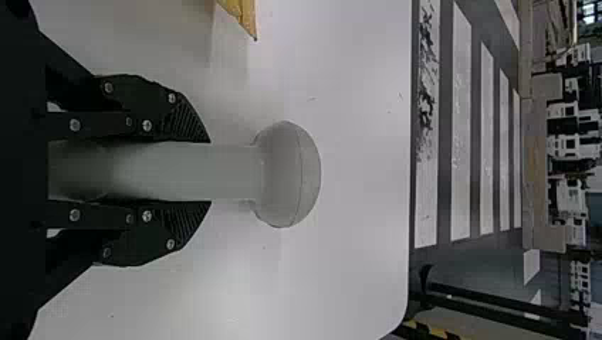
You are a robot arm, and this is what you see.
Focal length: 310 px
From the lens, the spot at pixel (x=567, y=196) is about 6967 mm away.
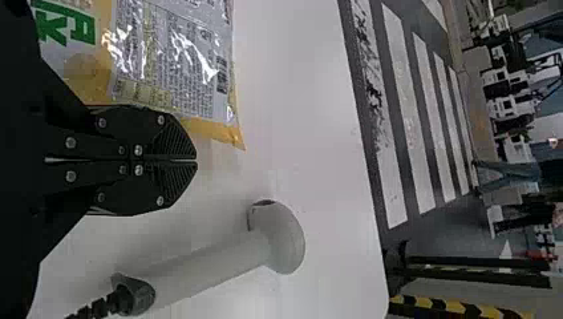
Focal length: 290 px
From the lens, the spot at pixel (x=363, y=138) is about 2192 mm away.
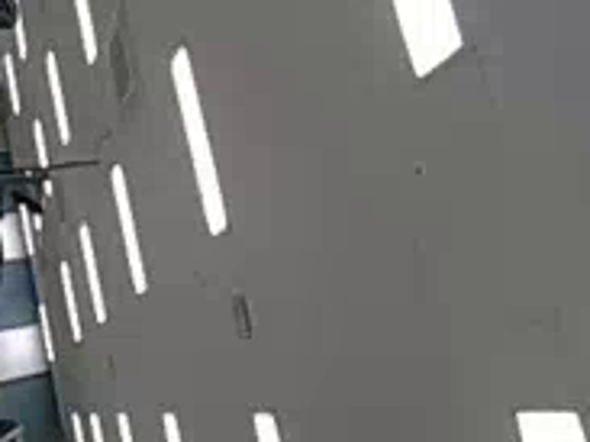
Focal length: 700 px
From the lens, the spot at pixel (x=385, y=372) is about 3014 mm away.
